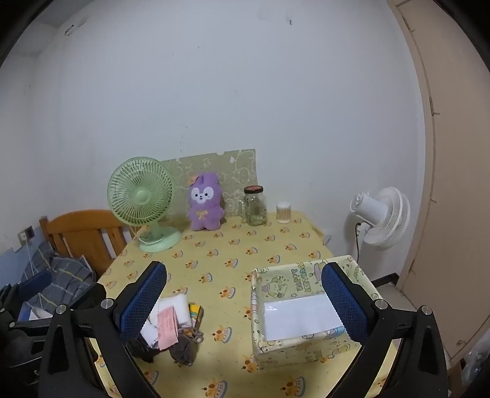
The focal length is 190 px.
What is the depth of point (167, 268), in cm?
49.7
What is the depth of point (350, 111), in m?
0.666
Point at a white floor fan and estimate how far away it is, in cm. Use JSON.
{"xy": [385, 213], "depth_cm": 61.8}
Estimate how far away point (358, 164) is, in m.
0.751
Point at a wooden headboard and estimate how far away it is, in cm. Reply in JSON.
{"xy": [89, 226], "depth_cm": 76.8}
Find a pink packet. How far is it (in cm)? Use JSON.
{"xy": [167, 317], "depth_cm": 27.2}
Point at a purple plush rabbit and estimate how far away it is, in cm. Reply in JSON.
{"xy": [206, 213], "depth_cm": 68.8}
